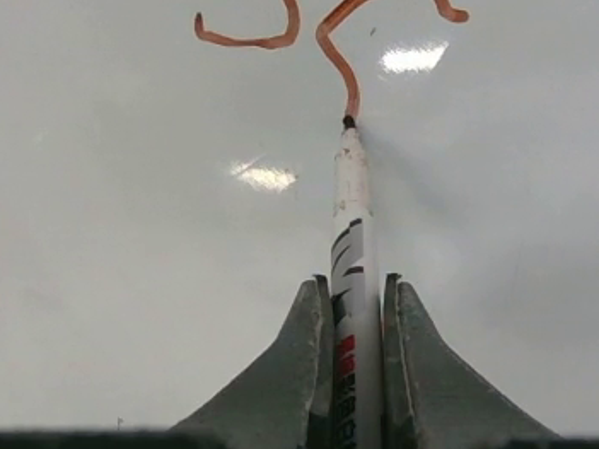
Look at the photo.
[request] Need depth of the spot at (48, 38) from the camera. (Unit: inches) Roughly is fine. Write numbers in words.
[reply] eight inches
[request] From the camera, how far is the spot at (261, 0) in inches? Roughly is fine. Write numbers in words.
[reply] seven inches
[request] Tell me how much more distant the spot at (243, 263) is than the spot at (345, 379). (Unit: inches) Roughly is fine. Write numbers in words.
[reply] five inches
[request] does the spot at (318, 84) exceed 14 inches in distance from the camera
Write 1 for yes and 0 for no.
[reply] 0
[request] What's the depth to the spot at (193, 395) in inches? Roughly is fine. Write numbers in words.
[reply] ten inches
[request] From where this photo was taken, how far away is the spot at (340, 84) in inches? Roughly is fine. Write numbers in words.
[reply] seven inches
